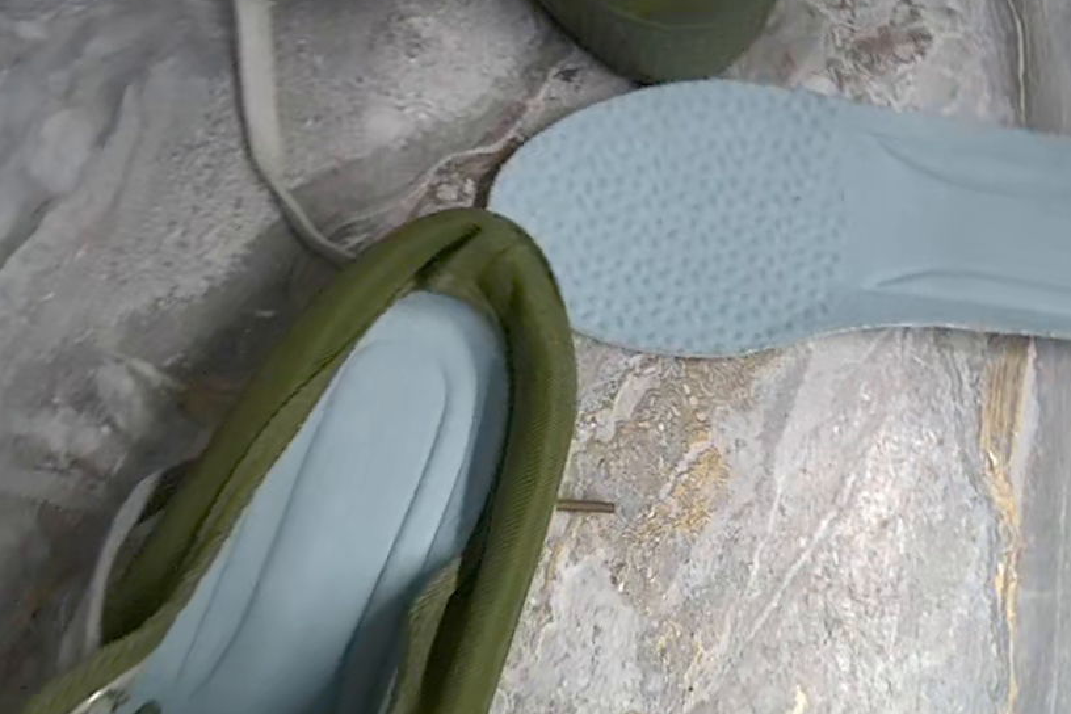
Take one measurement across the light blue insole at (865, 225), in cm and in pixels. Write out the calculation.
Actual span ≈ 6.9 cm
Edges: (862, 105), (868, 325)
Span in pixels = sqrt((868 - 862)^2 + (325 - 105)^2) = 220 px
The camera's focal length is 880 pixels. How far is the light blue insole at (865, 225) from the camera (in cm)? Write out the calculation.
Distance = focal length * actual span / span in pixels = 880 * 6.9 / 220 = 27.6 cm
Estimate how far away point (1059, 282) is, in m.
0.29
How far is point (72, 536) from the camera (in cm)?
23.9
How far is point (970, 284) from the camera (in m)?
0.28
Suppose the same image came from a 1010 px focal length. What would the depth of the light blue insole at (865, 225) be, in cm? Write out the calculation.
Distance = focal length * actual span / span in pixels = 1010 * 6.9 / 220 = 31.7 cm
